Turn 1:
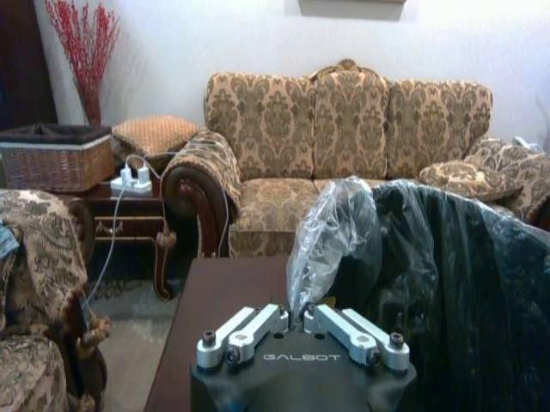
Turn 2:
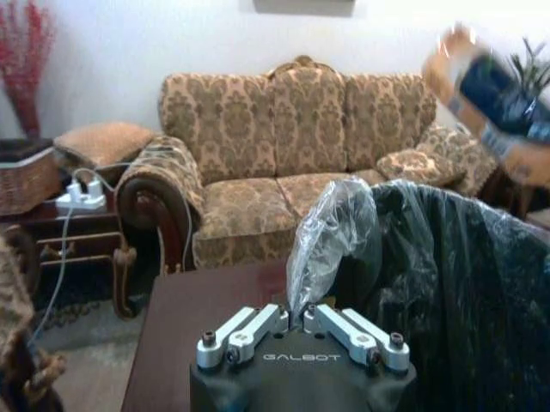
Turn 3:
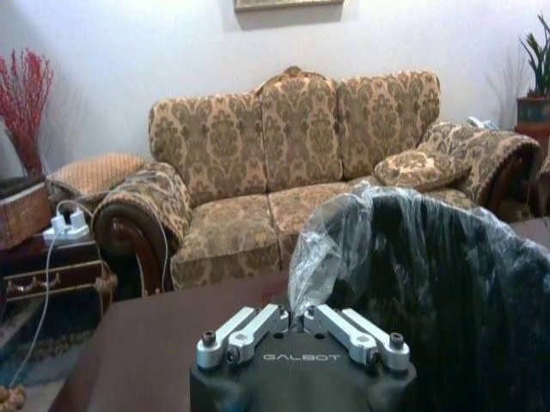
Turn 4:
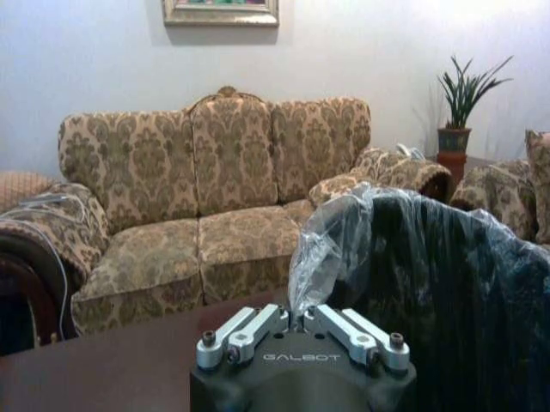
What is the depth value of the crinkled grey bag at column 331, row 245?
That's 0.26 m.
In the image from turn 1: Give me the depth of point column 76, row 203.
Approximately 0.99 m.
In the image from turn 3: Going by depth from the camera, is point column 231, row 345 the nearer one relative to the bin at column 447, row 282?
yes
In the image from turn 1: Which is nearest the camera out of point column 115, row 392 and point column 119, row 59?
Point column 115, row 392 is closer to the camera.
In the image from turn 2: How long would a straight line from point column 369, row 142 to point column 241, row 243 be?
It comes to 1.18 m.
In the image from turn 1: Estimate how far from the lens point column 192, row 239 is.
It's about 1.50 m away.
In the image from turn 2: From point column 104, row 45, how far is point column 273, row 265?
Somewhere around 1.71 m.
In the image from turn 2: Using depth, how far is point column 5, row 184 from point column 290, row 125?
Straight line: 1.52 m.
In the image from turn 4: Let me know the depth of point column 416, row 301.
About 0.27 m from the camera.
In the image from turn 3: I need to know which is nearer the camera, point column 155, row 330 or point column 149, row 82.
Point column 155, row 330 is the nearer one.
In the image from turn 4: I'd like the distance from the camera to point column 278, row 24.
Estimated at 2.05 m.
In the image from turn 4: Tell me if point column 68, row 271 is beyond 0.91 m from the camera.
yes
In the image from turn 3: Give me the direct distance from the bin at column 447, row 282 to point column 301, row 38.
~2.06 m
